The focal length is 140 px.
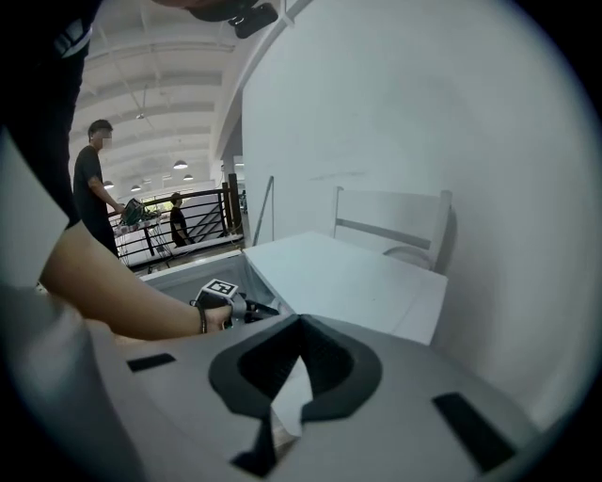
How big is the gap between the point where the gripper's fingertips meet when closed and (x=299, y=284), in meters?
0.12

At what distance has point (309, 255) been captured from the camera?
1.087 feet

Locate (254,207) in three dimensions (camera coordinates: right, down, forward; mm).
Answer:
(-440, -310, 1256)

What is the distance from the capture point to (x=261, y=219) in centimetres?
91.7

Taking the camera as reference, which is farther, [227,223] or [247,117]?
[227,223]

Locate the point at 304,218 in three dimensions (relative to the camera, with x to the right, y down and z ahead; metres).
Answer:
(0.010, -0.106, 0.669)

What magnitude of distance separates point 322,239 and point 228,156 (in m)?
4.47

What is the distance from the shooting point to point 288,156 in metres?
0.67

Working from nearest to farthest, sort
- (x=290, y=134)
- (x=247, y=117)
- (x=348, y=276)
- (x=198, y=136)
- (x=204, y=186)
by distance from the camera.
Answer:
(x=348, y=276), (x=290, y=134), (x=247, y=117), (x=198, y=136), (x=204, y=186)

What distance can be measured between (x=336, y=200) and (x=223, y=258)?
1.269 feet

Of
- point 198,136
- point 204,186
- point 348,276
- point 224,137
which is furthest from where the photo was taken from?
point 204,186

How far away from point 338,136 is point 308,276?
1.518 feet

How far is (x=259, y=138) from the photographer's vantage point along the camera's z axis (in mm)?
910

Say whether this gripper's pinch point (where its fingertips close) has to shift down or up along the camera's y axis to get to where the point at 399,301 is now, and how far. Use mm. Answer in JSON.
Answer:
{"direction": "down", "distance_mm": 34}

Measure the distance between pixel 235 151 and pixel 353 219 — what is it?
4.00 meters

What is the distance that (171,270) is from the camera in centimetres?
28.1

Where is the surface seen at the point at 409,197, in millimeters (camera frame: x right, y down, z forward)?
(243, -100, 271)

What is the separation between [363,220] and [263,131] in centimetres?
94.0

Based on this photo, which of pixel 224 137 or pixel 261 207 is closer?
pixel 261 207

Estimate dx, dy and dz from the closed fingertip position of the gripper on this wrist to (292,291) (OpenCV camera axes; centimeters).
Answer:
(-0.9, 2.5, 10.9)

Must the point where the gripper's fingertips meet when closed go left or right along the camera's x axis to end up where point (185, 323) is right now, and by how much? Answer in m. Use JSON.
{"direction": "left", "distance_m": 0.197}

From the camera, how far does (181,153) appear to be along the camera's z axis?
3.69 m

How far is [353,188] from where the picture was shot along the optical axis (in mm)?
422

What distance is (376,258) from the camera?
0.30m

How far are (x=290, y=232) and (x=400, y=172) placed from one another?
612mm

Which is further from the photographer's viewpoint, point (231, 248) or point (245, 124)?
point (231, 248)

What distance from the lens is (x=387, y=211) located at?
326 mm
